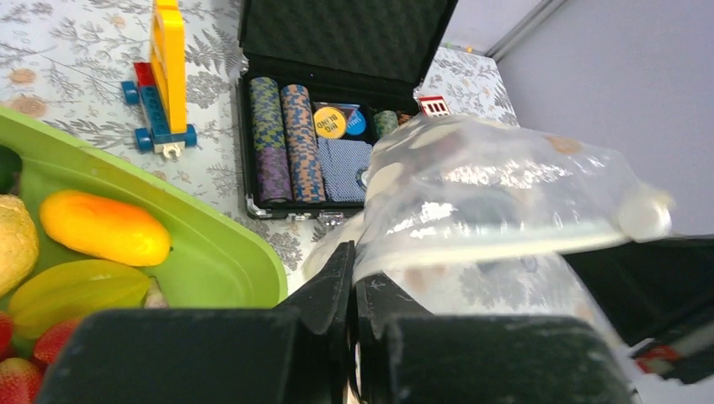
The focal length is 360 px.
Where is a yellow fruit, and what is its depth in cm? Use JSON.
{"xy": [18, 231], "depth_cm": 29.1}
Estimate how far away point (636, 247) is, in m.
0.20
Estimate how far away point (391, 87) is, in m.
0.59
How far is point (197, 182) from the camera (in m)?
0.43
